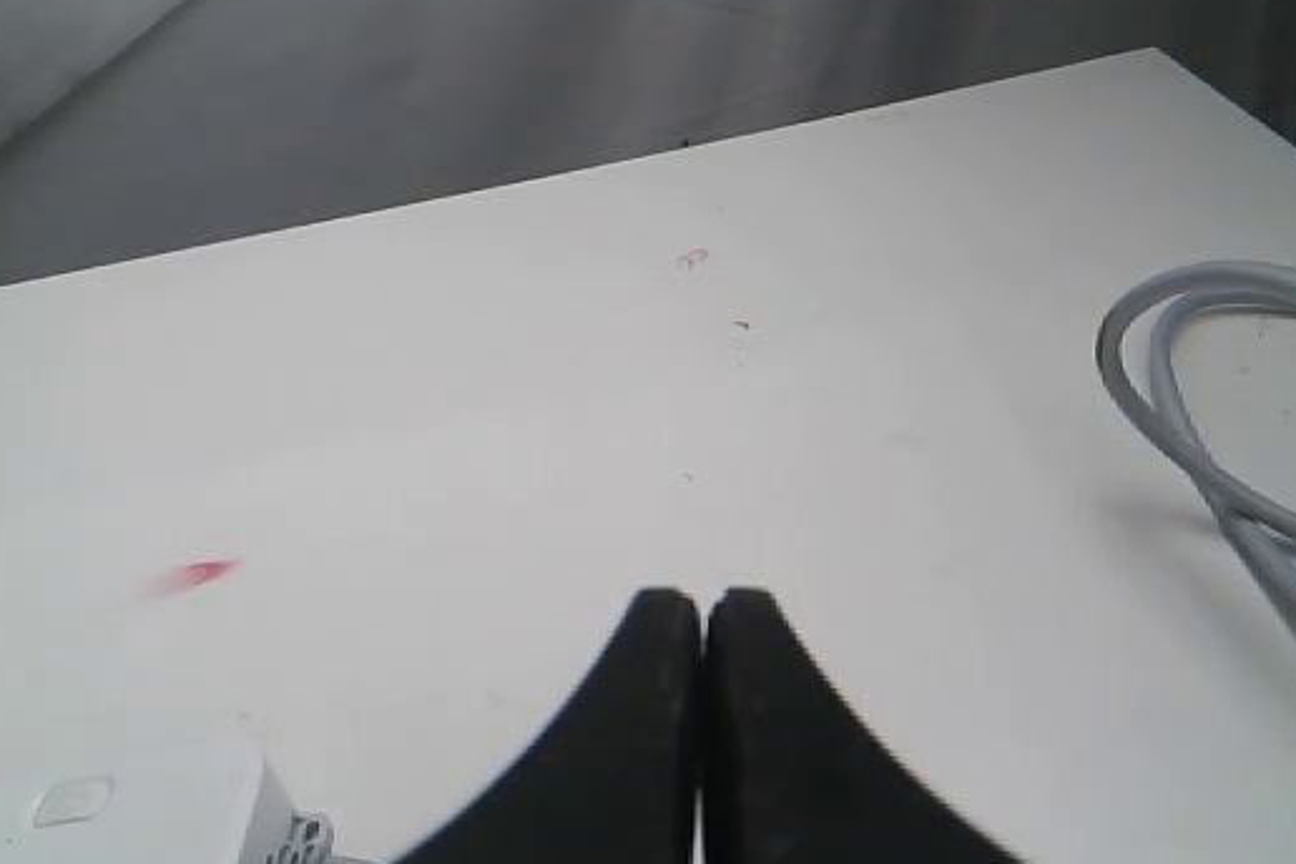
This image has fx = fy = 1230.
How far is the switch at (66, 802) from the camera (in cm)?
31.9
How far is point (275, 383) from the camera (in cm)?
53.6
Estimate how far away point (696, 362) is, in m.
0.496
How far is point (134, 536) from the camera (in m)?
0.461
